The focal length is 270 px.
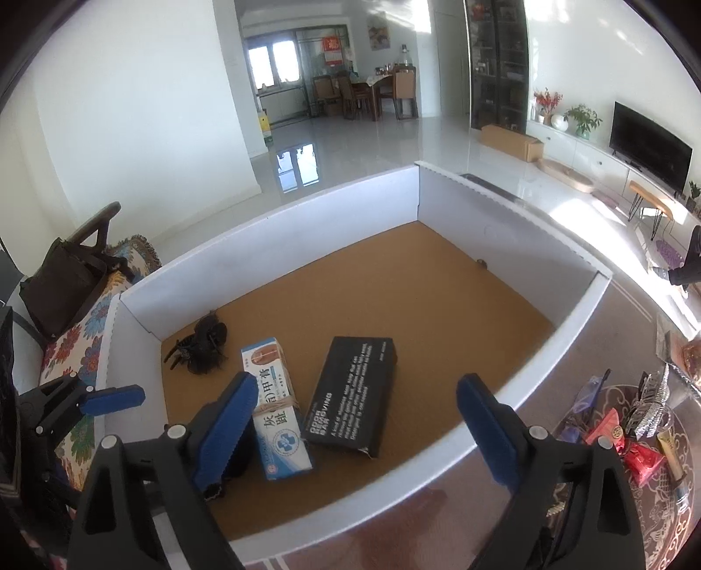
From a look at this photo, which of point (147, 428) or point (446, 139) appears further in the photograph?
point (446, 139)

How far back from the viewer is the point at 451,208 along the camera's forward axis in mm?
339

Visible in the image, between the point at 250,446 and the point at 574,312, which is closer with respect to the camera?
the point at 574,312

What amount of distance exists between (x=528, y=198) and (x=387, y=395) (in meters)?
1.922

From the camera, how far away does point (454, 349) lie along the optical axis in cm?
24.9

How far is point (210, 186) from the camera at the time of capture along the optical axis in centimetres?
160.1

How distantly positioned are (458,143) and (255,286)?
115.57 inches

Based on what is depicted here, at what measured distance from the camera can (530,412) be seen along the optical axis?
0.195m

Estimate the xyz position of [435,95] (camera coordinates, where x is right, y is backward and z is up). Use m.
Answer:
(1.248, -3.138, 3.180)

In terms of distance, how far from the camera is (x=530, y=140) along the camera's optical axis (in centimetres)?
180.5

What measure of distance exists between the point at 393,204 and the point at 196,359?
32.9 cm

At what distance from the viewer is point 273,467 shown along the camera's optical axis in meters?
0.168

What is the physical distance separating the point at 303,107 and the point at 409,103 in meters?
2.072

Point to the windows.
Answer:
(274, 64)

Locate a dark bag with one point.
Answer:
(61,290)

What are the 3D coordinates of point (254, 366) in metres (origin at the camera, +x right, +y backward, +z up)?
(-0.093, -0.231, -0.060)

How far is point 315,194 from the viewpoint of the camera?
310 mm

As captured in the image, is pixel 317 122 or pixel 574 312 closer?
pixel 574 312

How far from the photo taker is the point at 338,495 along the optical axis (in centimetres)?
17.1
